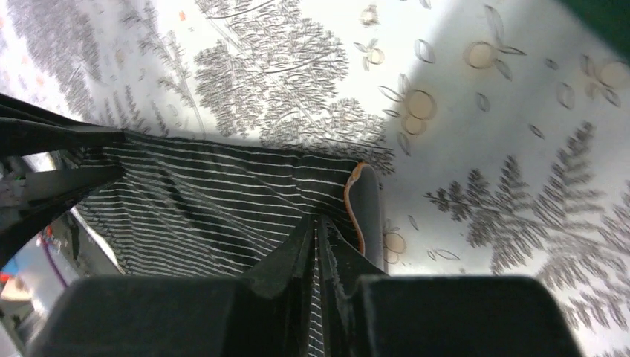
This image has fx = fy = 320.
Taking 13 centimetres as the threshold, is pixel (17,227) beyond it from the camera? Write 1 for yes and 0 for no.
1

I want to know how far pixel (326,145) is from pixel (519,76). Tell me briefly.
approx 7.6 centimetres

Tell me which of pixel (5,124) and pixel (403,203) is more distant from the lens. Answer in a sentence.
That would be pixel (5,124).

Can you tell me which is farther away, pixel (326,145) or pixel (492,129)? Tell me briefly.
Pixel (326,145), by depth.

